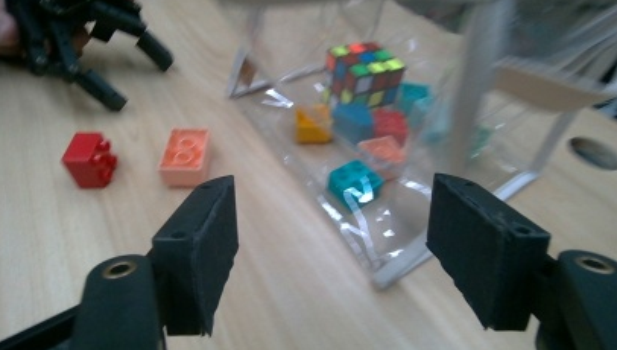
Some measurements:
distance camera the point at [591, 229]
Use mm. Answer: Close to 273 mm.
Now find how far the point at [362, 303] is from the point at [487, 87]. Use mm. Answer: They're about 156 mm apart.
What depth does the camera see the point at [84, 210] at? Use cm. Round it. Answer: Looks like 24 cm.
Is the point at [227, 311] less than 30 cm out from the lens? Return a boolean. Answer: True
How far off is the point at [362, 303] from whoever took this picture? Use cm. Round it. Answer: The point at [362, 303] sits about 22 cm away.
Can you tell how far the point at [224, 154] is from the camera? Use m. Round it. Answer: It's about 0.29 m away.
